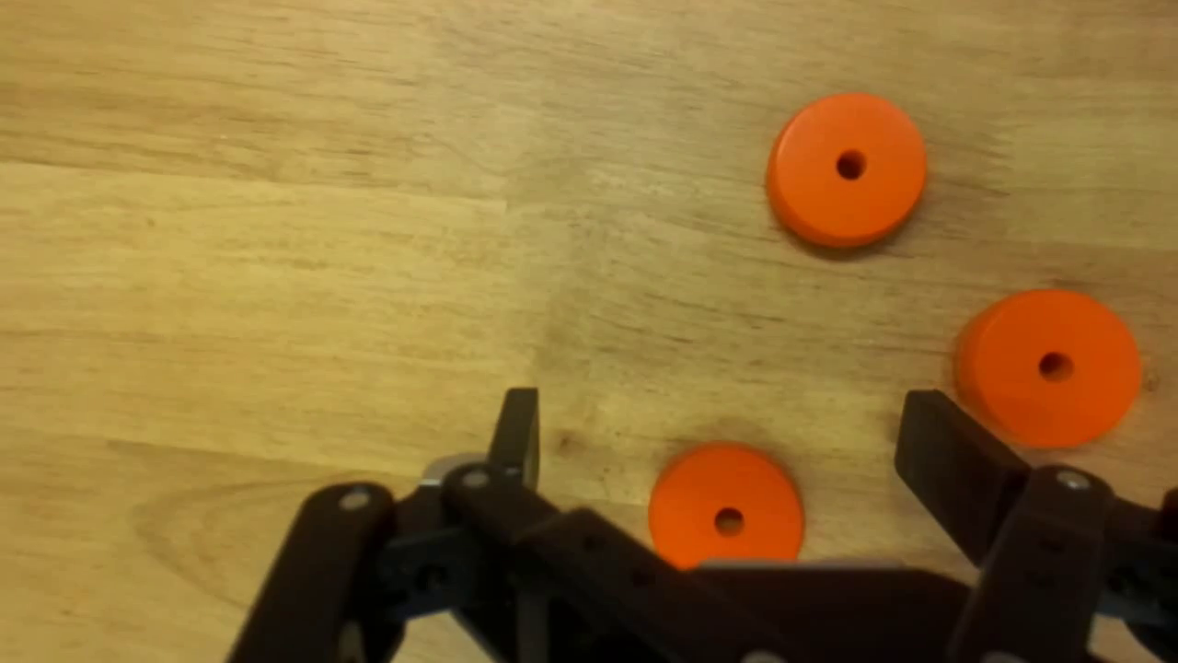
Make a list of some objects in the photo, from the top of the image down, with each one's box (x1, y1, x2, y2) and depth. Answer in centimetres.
orange round disc: [767, 93, 927, 248], 16.5 cm
orange round disc: [955, 290, 1141, 448], 16.0 cm
orange round disc: [648, 442, 803, 568], 16.1 cm

